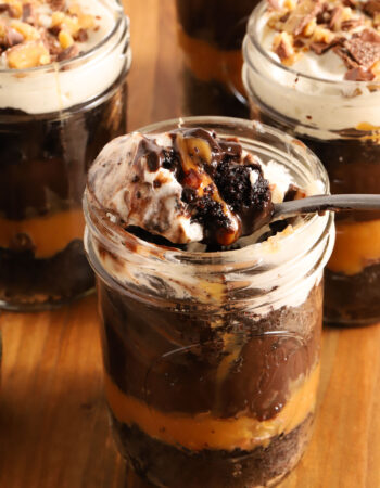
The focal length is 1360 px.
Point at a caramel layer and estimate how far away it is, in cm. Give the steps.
Pixel: (213, 425)
Edges: (119, 421), (313, 410)
Span in pixels = sqrt((313 - 119)^2 + (421 - 410)^2) = 194 px
Actual span ≈ 5.9 cm
Distance from the camera = focal length * actual span / span in pixels = 1360 * 5.9 / 194 = 41.4 cm
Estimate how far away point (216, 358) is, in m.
0.394
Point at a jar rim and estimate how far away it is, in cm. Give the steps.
Pixel: (216, 123)
Edges: (88, 225), (309, 151)
Span in pixels = sqrt((309 - 88)^2 + (225 - 151)^2) = 233 px
Actual span ≈ 7.1 cm
Distance from the camera = focal length * actual span / span in pixels = 1360 * 7.1 / 233 = 41.4 cm
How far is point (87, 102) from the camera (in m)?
0.472
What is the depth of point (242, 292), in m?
0.384
